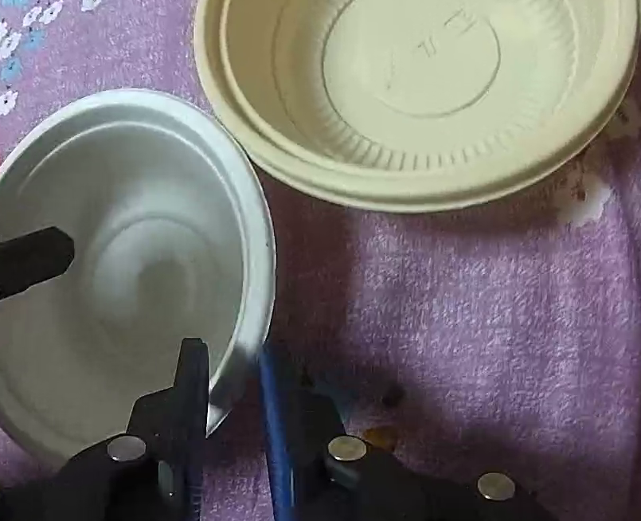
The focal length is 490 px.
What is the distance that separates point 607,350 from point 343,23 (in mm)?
158

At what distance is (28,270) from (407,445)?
138 millimetres

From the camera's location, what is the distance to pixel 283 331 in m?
0.171

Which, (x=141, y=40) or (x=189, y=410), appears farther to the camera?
(x=141, y=40)

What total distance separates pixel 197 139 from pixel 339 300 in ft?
0.232

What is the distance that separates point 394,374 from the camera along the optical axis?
15.7 cm

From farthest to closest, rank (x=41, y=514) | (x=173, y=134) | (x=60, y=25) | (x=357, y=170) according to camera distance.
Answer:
(x=60, y=25) > (x=173, y=134) > (x=357, y=170) > (x=41, y=514)

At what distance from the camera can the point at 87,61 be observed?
23.6 centimetres

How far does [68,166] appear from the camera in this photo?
17.0 cm

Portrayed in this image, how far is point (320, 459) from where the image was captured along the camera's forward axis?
8.3cm

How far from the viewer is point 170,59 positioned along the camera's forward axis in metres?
0.214

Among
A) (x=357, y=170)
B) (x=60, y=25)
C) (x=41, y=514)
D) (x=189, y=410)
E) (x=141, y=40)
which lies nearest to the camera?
(x=41, y=514)

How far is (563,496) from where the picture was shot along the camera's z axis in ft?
0.421

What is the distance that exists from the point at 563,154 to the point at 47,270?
164mm

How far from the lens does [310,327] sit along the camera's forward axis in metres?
0.168

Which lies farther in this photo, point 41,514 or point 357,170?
point 357,170

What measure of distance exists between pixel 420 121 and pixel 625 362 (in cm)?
10.9

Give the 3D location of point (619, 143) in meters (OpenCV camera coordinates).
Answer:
(0.107, -0.037, 0.145)

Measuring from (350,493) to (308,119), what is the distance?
13.4 cm

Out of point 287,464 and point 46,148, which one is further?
point 46,148

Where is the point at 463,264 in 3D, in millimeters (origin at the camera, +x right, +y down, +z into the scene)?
(47, 2, 156)

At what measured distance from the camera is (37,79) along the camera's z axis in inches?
9.76

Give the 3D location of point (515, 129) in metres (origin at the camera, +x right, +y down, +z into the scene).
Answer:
(0.069, -0.043, 0.155)
